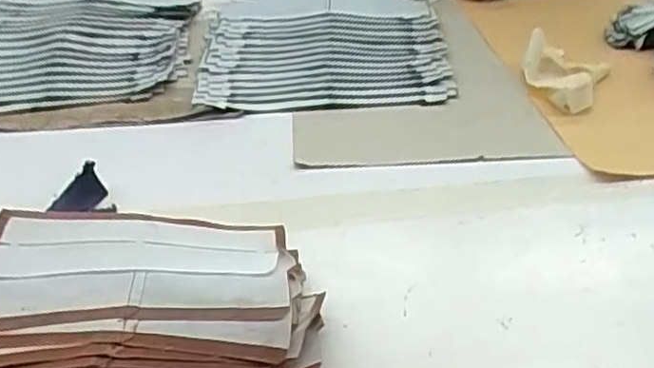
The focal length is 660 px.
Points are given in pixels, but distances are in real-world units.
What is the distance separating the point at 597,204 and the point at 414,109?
27.3 cm

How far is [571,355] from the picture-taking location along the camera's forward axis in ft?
1.720

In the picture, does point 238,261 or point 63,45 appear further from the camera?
point 63,45

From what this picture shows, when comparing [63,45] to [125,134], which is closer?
[125,134]

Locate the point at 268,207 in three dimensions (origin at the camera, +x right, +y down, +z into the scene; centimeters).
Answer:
(-6.3, 2.6, 71.6)

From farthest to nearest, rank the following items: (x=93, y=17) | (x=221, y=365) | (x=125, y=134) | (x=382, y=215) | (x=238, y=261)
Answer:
(x=93, y=17) → (x=125, y=134) → (x=382, y=215) → (x=238, y=261) → (x=221, y=365)

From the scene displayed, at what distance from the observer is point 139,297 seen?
465 mm

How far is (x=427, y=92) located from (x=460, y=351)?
1.445ft

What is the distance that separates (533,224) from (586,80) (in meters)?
0.287

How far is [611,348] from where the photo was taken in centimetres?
52.9

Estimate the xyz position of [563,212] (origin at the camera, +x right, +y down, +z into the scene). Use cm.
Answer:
(23.8, 2.9, 67.7)

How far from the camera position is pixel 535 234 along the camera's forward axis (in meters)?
0.648

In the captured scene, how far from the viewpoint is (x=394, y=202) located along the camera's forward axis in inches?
27.88

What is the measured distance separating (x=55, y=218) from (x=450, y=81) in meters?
0.544

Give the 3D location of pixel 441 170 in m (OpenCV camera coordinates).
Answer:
(0.129, -0.015, 0.754)

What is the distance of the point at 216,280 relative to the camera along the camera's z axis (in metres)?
0.494

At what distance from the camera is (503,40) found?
110.0cm

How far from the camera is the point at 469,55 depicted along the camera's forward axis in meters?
0.904

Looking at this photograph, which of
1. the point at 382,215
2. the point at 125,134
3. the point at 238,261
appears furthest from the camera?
the point at 125,134

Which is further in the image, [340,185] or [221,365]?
[340,185]

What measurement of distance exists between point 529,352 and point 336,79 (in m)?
0.553

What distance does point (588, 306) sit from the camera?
576mm

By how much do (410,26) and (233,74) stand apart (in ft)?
0.930
